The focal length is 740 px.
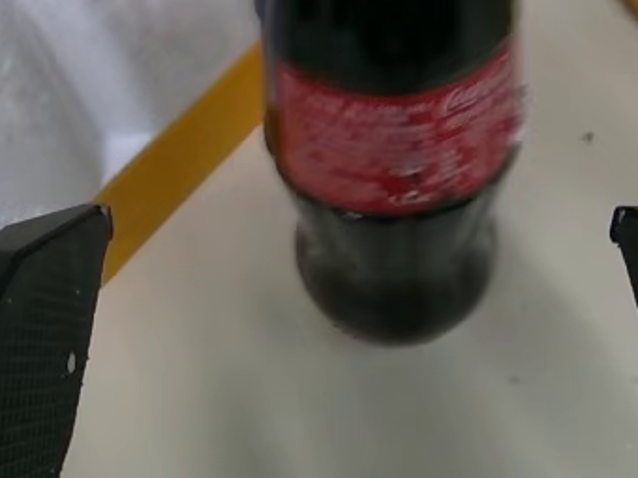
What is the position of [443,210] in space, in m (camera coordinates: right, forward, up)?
(0.027, 0.160, 0.006)

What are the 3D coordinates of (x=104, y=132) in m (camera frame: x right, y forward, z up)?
(-0.062, 0.209, 0.031)

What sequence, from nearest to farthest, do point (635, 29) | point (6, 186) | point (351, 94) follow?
point (351, 94) → point (6, 186) → point (635, 29)

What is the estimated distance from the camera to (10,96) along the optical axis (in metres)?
0.18

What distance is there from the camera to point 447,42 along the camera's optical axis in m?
0.13

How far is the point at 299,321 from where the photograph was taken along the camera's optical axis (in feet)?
0.77

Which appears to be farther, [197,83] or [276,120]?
[197,83]

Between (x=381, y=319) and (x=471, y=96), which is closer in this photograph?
(x=471, y=96)

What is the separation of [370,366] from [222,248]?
0.06m

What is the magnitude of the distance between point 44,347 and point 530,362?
16.7cm

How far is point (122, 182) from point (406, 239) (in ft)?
0.32

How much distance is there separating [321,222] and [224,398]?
0.08m

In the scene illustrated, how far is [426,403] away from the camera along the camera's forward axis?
21.6cm

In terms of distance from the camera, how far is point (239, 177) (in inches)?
10.36

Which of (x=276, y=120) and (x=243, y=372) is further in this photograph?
(x=243, y=372)

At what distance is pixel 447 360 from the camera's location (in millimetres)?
221

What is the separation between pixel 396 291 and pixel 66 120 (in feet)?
0.33

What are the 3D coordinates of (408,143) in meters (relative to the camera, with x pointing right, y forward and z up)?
(0.017, 0.142, 0.019)

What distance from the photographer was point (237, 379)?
8.90 inches

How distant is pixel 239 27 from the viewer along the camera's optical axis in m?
0.23

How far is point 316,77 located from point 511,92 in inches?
1.61

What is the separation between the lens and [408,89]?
0.13 metres

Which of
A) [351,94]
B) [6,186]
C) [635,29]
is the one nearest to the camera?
[351,94]
